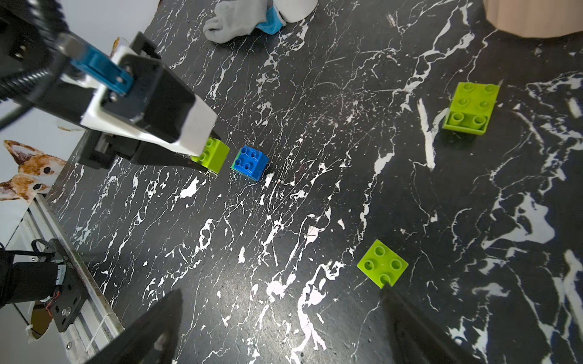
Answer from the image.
If this photo were mirrored horizontally, which would appear on the right, the blue brick at pixel x=250, y=163 or the lime-green brick at pixel x=474, y=97?

The blue brick.

Reading the scene left to right like a line of text, which comes first, the square lime brick at pixel x=381, y=264 or the lime-green brick at pixel x=474, y=97?

The square lime brick.

If I put my fingers on the left side of the blue brick at pixel x=250, y=163, from the camera's view, are they between the blue brick at pixel x=250, y=163 and the square lime brick at pixel x=381, y=264?

No.

At a constant speed, which of the blue brick at pixel x=250, y=163 or the square lime brick at pixel x=381, y=264 would the camera reach later if heading straight for it?

The blue brick.

Reading the photo as a north-up map, which of the lime-green brick at pixel x=474, y=97 or the square lime brick at pixel x=381, y=264 would you reach first when walking in from its southern edge?

The square lime brick.

